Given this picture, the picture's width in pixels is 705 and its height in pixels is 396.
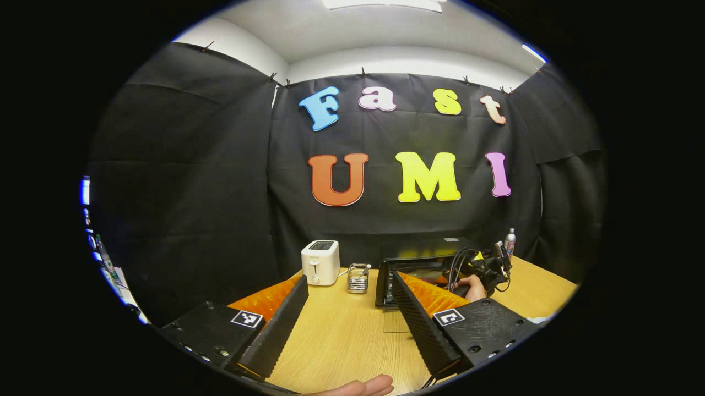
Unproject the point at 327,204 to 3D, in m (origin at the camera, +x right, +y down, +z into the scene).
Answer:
(-0.109, 0.021, 0.857)

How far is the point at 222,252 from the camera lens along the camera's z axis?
0.596 metres

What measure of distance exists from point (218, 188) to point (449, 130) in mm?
1189

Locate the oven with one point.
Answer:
(410, 269)

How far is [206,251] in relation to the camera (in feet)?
1.724

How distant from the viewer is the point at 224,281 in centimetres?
57.1

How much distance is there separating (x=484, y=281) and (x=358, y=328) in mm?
325

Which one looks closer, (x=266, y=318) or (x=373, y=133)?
(x=266, y=318)

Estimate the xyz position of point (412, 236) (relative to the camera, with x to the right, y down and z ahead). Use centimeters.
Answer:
(29.3, 19.0, 77.2)

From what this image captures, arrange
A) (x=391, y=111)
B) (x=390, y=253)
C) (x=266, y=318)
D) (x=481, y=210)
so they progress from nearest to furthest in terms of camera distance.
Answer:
1. (x=266, y=318)
2. (x=390, y=253)
3. (x=481, y=210)
4. (x=391, y=111)

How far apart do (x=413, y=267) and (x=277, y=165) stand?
841mm

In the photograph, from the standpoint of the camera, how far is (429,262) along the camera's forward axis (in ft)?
1.257

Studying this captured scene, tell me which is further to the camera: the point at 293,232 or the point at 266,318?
the point at 293,232

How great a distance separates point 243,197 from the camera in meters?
0.719

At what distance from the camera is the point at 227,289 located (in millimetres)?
570

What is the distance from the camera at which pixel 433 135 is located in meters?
0.803

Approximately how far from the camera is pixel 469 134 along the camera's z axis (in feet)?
2.449

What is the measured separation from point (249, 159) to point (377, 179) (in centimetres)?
64.5
